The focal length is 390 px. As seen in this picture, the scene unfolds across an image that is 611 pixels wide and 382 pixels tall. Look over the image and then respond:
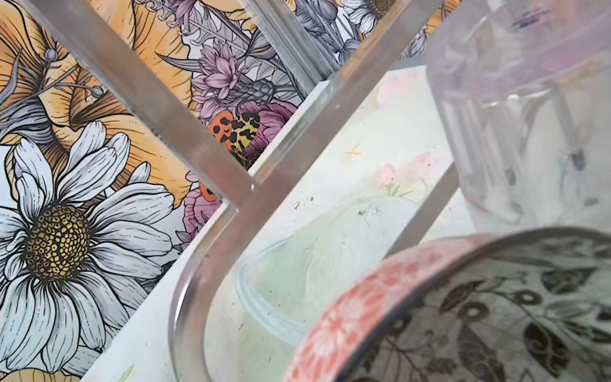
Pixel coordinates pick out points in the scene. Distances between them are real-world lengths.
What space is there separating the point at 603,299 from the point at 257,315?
0.930 ft

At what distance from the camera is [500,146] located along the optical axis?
0.446 ft

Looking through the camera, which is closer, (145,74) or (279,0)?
(145,74)

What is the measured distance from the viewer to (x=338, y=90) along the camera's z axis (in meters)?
0.157

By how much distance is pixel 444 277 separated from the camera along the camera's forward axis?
0.073 meters

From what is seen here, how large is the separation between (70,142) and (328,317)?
1.807ft

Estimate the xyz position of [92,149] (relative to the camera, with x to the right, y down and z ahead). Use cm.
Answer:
(-30.1, -5.3, 53.0)

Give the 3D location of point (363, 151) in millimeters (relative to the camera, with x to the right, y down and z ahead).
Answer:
(58, -36, 416)

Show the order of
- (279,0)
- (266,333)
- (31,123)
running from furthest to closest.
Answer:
(279,0), (31,123), (266,333)

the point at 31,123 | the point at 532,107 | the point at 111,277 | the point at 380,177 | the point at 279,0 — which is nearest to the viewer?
the point at 532,107

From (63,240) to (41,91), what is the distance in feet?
0.623

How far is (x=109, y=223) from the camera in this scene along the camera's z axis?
0.552 m

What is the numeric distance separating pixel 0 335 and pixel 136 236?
215 mm

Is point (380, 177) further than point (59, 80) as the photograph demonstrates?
No

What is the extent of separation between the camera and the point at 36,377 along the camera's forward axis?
0.527 metres

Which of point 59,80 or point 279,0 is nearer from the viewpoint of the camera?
point 59,80

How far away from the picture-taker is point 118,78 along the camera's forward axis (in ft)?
0.380

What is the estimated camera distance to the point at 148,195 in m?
0.575

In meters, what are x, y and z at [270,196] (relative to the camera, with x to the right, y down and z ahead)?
(-0.014, 0.003, 0.146)

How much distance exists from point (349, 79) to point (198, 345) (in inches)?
4.38

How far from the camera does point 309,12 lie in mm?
600

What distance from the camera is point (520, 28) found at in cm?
12.6
